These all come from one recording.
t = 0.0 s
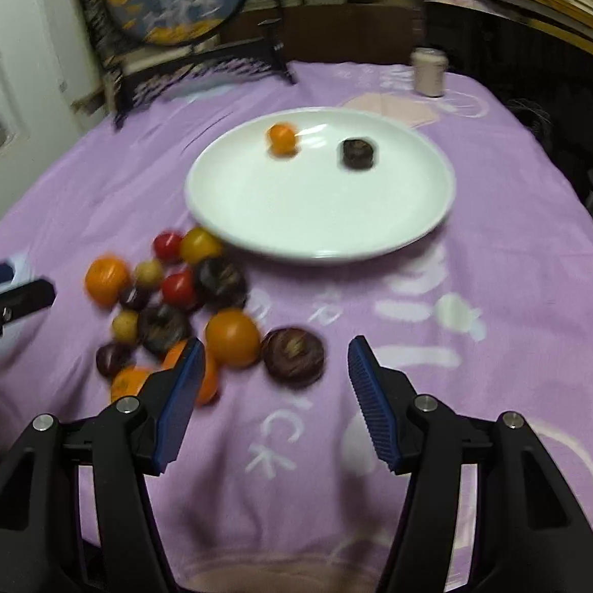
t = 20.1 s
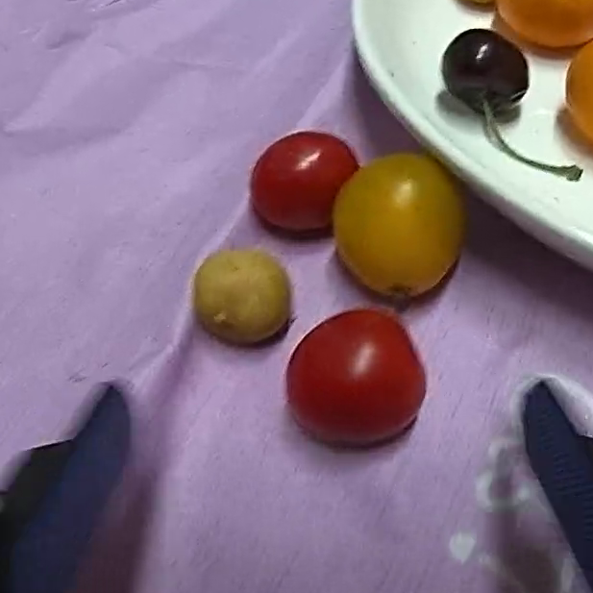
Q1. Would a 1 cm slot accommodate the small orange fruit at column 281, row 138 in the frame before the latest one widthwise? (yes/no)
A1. no

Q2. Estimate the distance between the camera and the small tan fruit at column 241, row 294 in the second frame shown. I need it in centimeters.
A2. 14.6

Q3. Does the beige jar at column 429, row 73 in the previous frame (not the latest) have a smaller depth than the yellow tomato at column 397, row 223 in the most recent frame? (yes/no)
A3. no

